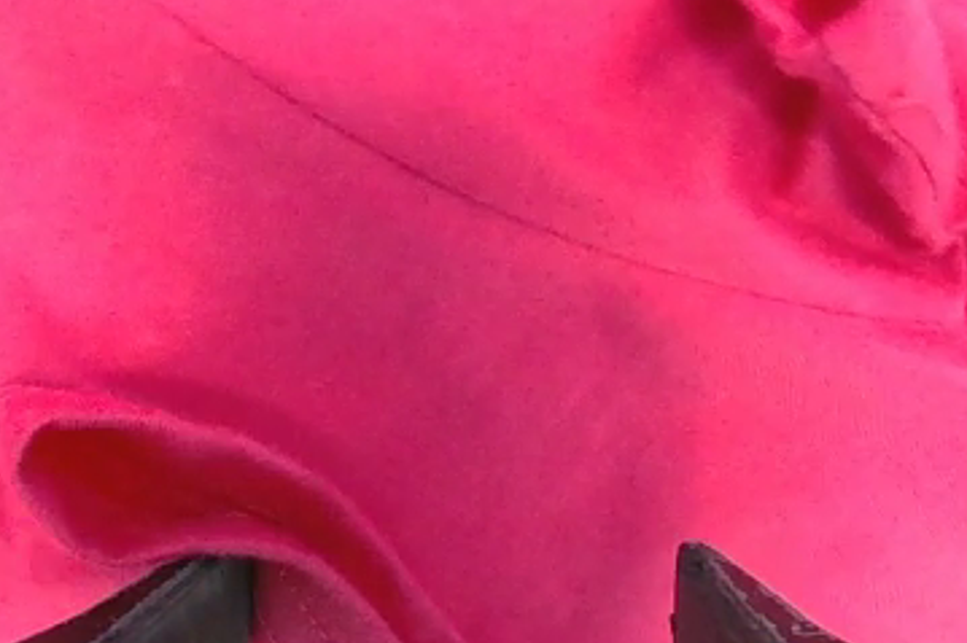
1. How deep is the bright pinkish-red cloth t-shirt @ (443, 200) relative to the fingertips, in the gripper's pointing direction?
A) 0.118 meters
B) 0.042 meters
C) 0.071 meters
B
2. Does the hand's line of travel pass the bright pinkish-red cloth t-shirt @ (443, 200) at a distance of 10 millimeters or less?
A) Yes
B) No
B
